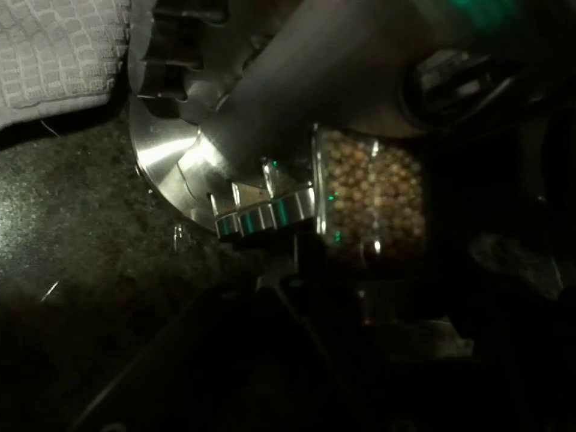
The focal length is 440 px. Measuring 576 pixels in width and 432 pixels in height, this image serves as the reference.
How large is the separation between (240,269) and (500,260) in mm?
295

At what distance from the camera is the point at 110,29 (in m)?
0.326

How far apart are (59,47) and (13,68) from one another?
3.5 cm

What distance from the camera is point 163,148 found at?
1.119 ft

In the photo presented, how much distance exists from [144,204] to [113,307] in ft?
0.276

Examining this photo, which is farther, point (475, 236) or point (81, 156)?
point (475, 236)

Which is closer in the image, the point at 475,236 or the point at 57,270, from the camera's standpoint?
the point at 57,270

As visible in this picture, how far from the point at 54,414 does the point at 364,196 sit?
31.0 cm

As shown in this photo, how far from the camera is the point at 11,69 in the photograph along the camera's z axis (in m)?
0.315

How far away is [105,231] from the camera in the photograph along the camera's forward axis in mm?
347

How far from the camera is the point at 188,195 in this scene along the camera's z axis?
34.5cm

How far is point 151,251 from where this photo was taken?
35.7cm

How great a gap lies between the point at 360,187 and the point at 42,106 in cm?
26.4

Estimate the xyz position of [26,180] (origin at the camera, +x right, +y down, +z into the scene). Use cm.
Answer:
(-19.5, -2.7, 33.1)

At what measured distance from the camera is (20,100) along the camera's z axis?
303mm

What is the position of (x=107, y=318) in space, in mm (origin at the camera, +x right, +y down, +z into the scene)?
(-139, 79, 341)

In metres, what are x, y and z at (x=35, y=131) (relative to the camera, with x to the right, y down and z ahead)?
(-0.192, -0.064, 0.336)

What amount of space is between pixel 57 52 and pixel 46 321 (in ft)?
0.643

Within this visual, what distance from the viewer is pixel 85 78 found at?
31.6cm

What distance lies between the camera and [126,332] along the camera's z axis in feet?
1.132

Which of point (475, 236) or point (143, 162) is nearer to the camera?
point (143, 162)
